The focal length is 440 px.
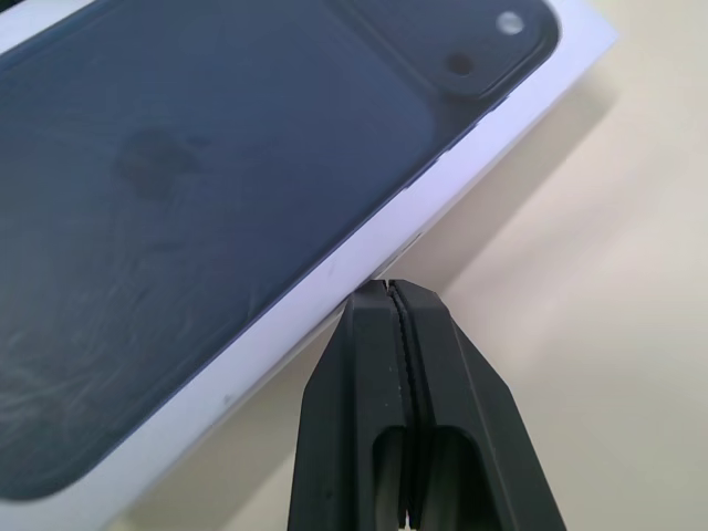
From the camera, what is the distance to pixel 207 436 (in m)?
0.08

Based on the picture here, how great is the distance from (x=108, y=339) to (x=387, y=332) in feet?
0.18

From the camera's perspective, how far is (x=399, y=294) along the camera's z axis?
0.264 feet

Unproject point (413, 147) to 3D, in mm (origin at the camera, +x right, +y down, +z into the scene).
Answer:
(15, -27, 99)

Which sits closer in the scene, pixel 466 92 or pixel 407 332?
pixel 407 332

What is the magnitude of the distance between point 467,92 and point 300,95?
0.04 m

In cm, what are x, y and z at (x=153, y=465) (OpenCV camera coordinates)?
(-3.5, 3.6, 7.7)

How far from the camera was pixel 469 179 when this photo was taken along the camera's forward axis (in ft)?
0.32

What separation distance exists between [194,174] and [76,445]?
5.6 cm

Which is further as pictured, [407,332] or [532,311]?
[532,311]

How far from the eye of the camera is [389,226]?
0.09 metres

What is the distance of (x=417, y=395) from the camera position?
6.3 centimetres

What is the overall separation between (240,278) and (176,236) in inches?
0.63

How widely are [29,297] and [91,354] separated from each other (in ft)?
0.06

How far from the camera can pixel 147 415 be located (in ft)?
0.26

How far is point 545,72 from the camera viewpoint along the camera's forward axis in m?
0.10

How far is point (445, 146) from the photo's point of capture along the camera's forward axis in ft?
0.33

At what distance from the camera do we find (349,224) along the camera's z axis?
0.306 feet

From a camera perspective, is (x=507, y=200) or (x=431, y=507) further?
(x=507, y=200)

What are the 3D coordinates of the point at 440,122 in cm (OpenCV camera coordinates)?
(2.1, -3.3, 10.1)
